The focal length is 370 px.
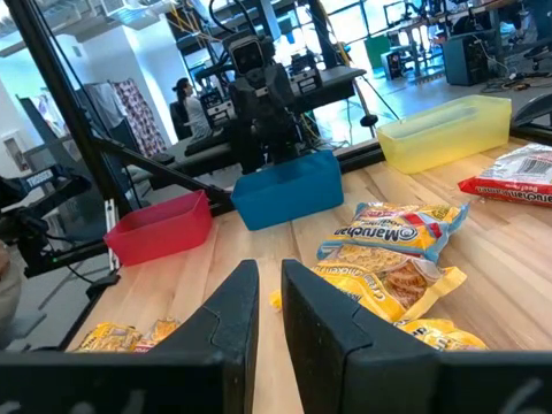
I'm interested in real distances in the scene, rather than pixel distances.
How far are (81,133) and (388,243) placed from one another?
1.990 ft

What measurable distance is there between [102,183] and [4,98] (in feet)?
14.222

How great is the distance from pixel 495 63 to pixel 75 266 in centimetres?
450.7

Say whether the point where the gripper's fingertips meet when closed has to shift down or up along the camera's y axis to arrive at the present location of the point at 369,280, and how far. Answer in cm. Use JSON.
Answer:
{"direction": "down", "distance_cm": 4.6}

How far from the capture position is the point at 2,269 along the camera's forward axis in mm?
532

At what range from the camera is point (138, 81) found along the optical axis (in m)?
4.269

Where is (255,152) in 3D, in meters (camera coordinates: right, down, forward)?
(-0.042, -0.109, 0.748)

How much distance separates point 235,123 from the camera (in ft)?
1.914

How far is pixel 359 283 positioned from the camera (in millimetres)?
346

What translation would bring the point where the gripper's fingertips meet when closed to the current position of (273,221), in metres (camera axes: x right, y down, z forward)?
(-0.006, 0.005, 0.521)

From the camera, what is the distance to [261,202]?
612 mm

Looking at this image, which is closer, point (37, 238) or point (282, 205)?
point (282, 205)

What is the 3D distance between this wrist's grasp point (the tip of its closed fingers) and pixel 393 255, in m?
0.279

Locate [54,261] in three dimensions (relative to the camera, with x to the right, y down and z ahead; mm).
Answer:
(-508, 125, 807)

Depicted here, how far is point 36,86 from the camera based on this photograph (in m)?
4.056

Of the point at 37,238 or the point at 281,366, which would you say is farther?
the point at 37,238

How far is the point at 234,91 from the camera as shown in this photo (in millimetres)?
551

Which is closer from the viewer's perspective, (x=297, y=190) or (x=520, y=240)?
(x=520, y=240)

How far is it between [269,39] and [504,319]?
0.478 meters

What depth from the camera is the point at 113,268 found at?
2.216 ft

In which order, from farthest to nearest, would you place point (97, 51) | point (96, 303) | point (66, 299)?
1. point (97, 51)
2. point (66, 299)
3. point (96, 303)

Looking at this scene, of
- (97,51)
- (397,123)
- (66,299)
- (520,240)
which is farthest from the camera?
(97,51)

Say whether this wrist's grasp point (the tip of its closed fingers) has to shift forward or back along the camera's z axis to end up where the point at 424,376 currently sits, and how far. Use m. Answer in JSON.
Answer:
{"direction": "back", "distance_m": 0.066}

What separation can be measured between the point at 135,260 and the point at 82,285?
12.2 cm

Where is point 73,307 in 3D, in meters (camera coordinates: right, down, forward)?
(-0.342, 0.169, 0.594)

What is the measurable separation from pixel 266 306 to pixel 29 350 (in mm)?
372

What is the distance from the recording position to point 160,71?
4307mm
